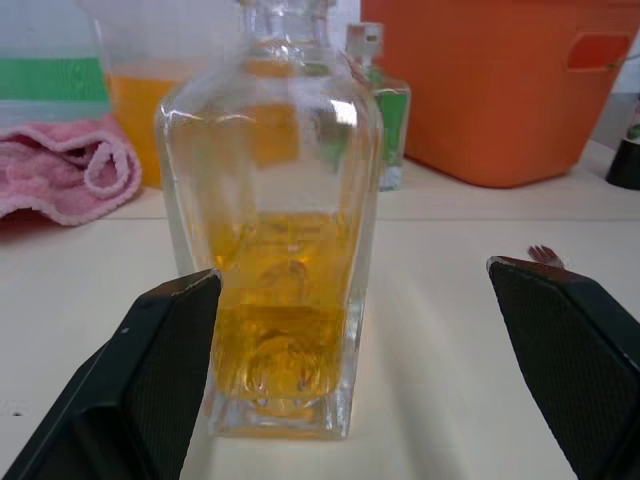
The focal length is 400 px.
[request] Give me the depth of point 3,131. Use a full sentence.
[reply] The distance between the lens and point 3,131 is 281 mm.
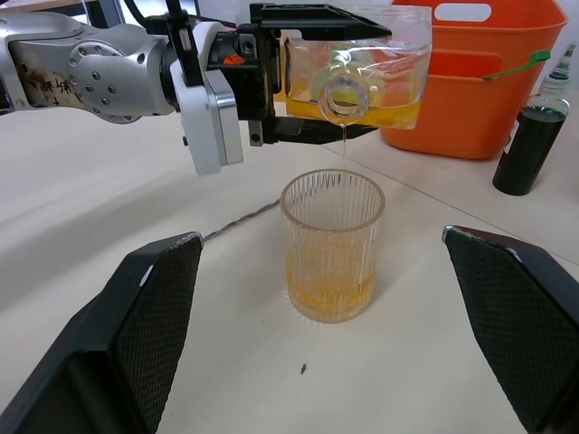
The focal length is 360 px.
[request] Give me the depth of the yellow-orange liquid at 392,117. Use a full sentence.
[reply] The distance between the lens and the yellow-orange liquid at 392,117 is 225 mm.
